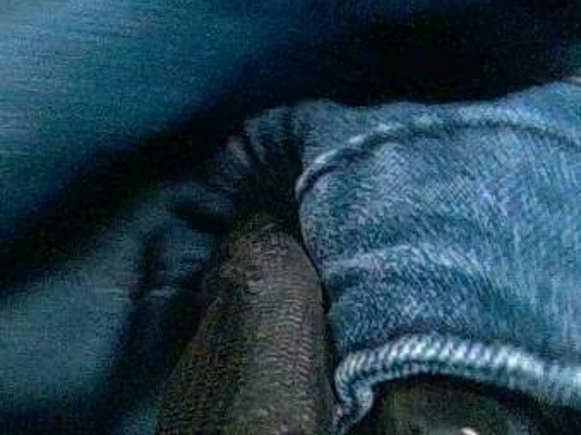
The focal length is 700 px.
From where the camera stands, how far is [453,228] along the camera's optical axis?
6.8 centimetres

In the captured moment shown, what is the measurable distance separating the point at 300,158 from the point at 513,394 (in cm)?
4.0

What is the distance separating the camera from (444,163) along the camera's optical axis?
0.07 m

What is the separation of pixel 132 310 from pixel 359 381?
0.04 m

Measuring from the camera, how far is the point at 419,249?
0.07m

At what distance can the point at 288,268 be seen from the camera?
7.6 cm

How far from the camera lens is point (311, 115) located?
0.09 meters

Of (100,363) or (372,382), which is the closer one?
(372,382)

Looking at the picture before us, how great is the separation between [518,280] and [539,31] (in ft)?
0.16

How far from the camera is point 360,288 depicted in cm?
6.9

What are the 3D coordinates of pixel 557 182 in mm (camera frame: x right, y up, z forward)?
(29, 4, 75)

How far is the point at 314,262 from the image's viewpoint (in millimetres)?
77

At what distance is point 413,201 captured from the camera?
72 mm

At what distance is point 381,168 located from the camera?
7.7 cm

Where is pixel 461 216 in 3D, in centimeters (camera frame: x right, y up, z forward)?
(1.7, 0.0, 6.9)

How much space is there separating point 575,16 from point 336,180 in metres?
0.05

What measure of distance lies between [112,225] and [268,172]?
0.078 feet

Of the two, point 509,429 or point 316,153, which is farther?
point 316,153

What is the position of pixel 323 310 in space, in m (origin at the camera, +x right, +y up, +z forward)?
(0.003, -0.010, 0.072)

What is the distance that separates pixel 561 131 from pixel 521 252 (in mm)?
20
